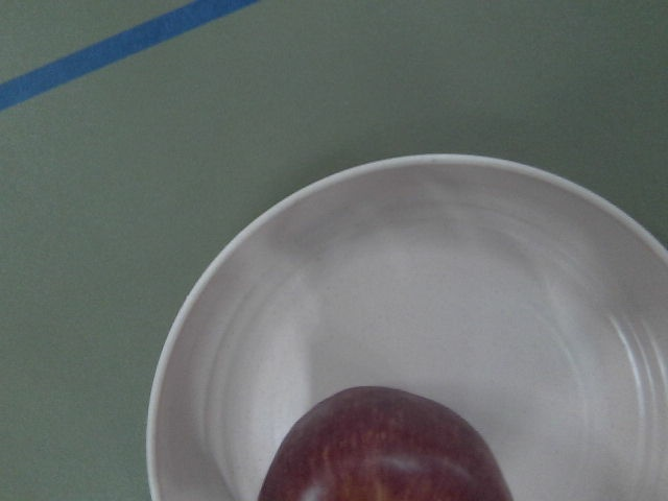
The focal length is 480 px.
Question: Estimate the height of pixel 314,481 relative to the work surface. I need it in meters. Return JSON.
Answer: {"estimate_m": 0.064}

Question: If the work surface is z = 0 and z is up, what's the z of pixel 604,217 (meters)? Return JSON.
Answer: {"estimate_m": 0.025}

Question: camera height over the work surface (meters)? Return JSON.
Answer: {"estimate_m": 0.190}

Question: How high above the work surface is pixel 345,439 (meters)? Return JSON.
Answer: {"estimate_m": 0.059}

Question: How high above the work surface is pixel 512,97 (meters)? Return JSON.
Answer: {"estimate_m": 0.000}

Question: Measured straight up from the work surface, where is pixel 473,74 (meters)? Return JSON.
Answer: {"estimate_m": 0.000}

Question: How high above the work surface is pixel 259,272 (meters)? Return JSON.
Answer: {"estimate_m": 0.018}

